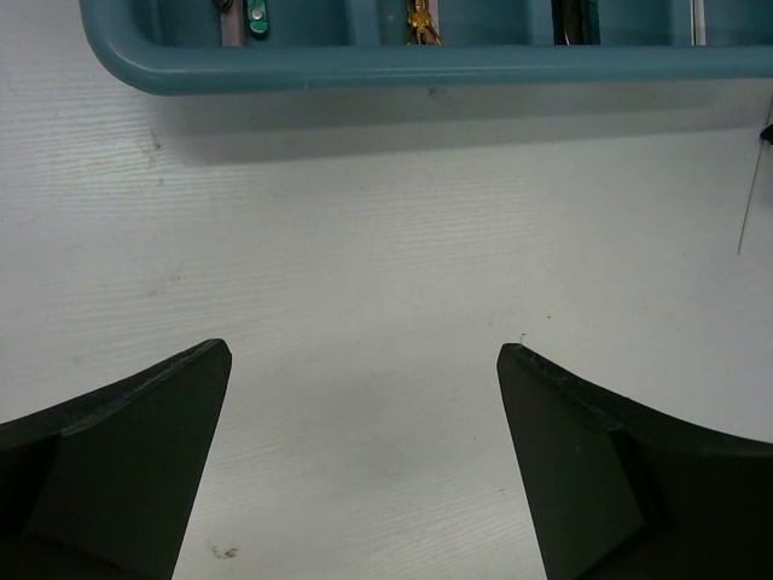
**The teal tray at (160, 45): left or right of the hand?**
left

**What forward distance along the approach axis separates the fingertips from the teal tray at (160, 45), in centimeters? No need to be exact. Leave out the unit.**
14

